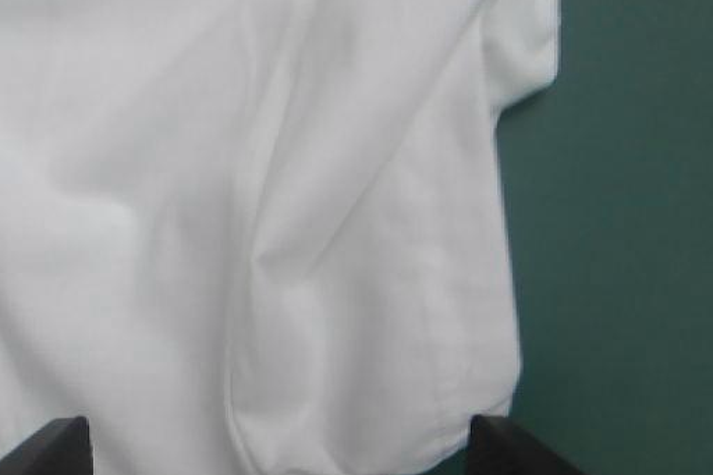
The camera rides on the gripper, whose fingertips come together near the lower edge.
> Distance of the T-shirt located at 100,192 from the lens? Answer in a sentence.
From the lens, the T-shirt located at 100,192 is about 22.7 centimeters away.
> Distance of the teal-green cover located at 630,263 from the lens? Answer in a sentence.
From the lens, the teal-green cover located at 630,263 is about 19.9 centimeters away.
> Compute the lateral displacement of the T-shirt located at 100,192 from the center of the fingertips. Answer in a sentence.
Measured left/right from the fingertips, the T-shirt located at 100,192 sits 5.6 centimeters to the left.
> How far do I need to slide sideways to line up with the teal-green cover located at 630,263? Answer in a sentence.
The lateral offset of the teal-green cover located at 630,263 from the gripper fingertips is 10.3 centimeters to the right.
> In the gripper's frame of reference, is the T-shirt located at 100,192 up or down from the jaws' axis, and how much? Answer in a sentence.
The gripper's vertical error to the T-shirt located at 100,192, expressed in its own frame, is 2.1 centimeters up.
